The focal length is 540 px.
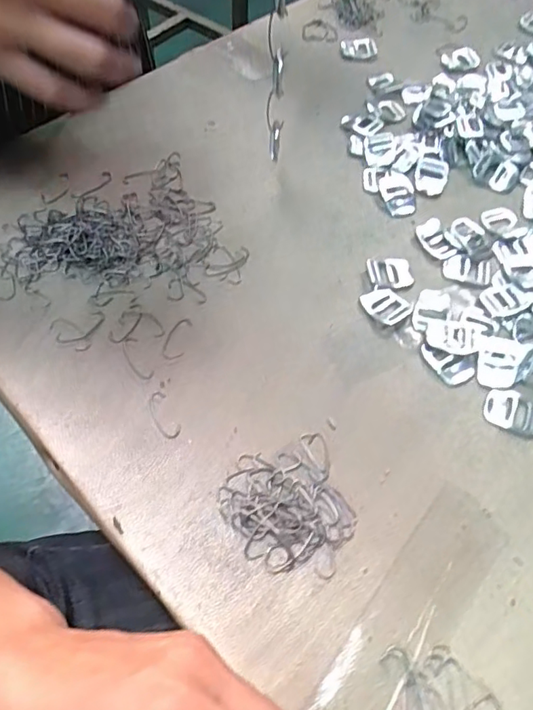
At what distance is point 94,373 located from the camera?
385mm

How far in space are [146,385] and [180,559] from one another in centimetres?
12.0

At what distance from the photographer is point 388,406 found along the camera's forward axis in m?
0.38

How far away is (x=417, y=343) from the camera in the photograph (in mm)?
407

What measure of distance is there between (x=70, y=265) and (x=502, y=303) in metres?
0.34

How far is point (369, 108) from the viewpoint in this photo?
0.55m

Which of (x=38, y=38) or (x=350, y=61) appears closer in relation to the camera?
(x=38, y=38)

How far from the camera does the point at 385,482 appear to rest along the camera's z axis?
351 millimetres

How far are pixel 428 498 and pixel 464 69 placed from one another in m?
0.49

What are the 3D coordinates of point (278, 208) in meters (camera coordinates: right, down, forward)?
(0.011, -0.130, 0.480)

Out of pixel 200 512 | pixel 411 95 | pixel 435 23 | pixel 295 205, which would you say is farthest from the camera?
pixel 435 23

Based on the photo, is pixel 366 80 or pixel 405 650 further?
pixel 366 80

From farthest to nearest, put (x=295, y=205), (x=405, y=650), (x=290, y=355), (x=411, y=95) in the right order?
(x=411, y=95), (x=295, y=205), (x=290, y=355), (x=405, y=650)

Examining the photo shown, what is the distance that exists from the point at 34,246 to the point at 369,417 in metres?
0.29

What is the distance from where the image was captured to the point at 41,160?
1.647 feet

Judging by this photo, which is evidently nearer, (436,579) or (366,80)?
(436,579)

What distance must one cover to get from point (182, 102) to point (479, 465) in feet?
1.43

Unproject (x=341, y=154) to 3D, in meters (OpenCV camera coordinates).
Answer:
(0.072, -0.194, 0.523)

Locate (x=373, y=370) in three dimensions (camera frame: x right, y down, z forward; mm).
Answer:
(78, 11, 393)

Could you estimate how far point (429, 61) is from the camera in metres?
0.61

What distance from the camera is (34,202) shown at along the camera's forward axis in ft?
1.54

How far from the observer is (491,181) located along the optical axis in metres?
0.50

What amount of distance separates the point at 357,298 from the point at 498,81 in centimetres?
35.4
